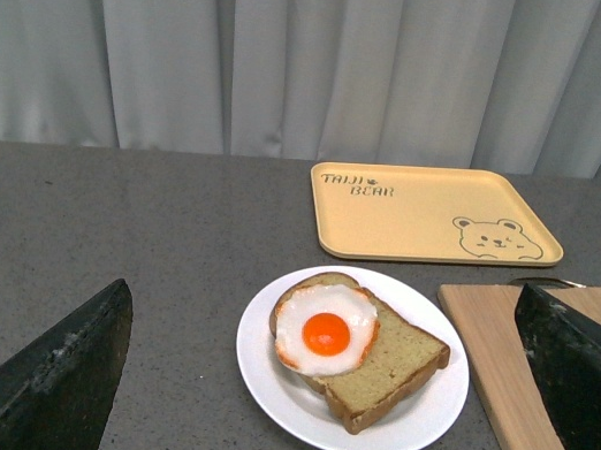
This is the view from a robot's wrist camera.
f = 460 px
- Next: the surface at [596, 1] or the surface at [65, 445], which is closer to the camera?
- The surface at [65, 445]
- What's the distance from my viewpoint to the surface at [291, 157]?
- Approximately 30.1 inches
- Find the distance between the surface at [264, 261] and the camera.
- Approximately 21.2 inches
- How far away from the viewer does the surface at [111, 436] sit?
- Approximately 13.7 inches
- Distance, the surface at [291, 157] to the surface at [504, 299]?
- Approximately 15.8 inches
